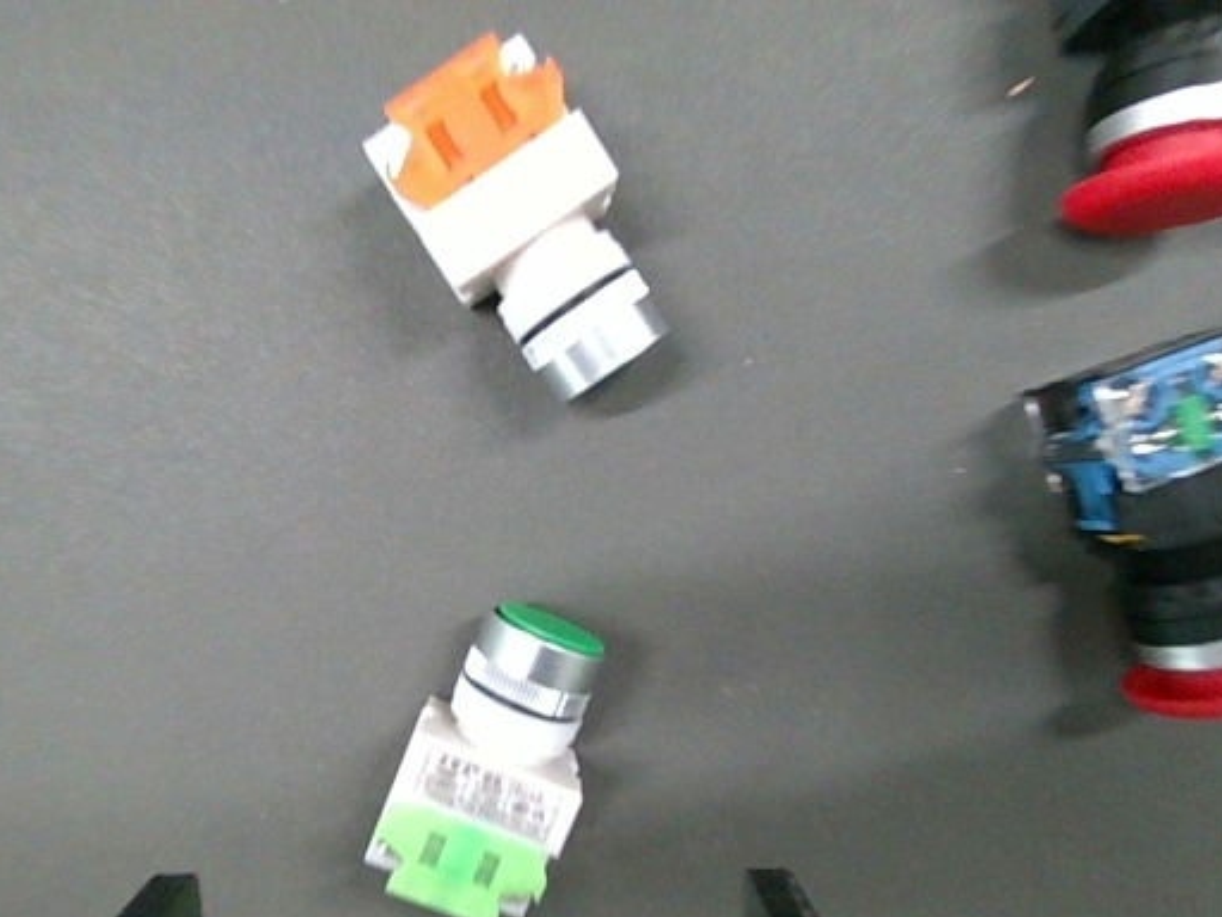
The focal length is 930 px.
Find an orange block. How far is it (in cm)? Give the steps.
Location: (471, 113)
Endpoints: (407, 156), (547, 61)
Apparent size = √((547 - 407)² + (156 - 61)²) = 169 px
Real size ≈ 3.1 cm
Distance = focal length · real size / apparent size = 930 · 3.1 / 169 = 17.1 cm
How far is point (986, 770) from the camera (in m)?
0.216
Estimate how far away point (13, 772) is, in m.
0.211
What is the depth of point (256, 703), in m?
0.210
